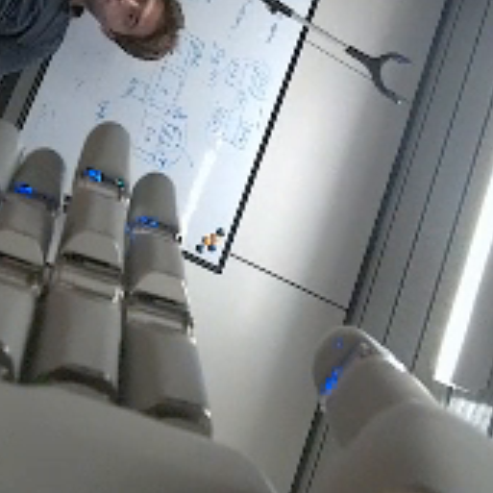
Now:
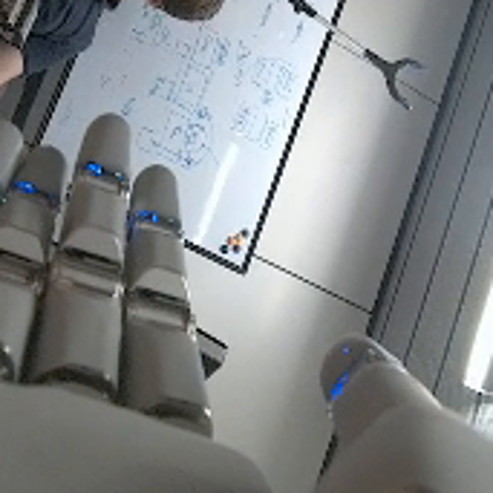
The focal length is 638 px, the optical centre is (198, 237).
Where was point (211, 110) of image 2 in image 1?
[186, 111]
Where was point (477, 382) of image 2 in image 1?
[446, 377]
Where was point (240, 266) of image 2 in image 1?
[217, 266]
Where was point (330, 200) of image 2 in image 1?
[305, 199]
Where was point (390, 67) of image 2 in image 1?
[373, 61]
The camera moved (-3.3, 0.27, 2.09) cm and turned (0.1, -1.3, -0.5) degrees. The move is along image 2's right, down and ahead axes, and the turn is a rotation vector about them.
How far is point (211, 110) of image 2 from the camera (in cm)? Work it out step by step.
Same point in image 1: (186, 111)
Lens distortion: small, but non-square pixels can throw off triangulation
Depth ≈ 212.1 cm
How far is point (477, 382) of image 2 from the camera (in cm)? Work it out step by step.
Same point in image 1: (446, 377)
Lens distortion: small, but non-square pixels can throw off triangulation
Depth ≈ 176.5 cm
